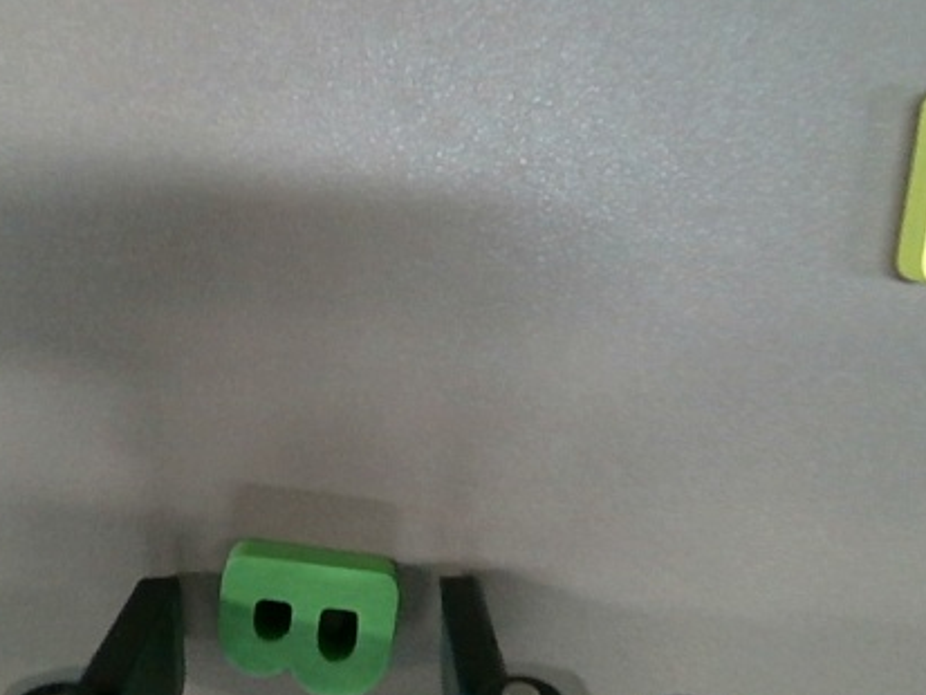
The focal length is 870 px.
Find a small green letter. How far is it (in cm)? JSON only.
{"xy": [308, 613], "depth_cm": 14.6}
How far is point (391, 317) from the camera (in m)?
0.149
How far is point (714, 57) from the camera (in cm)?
14.5
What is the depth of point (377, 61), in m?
0.144
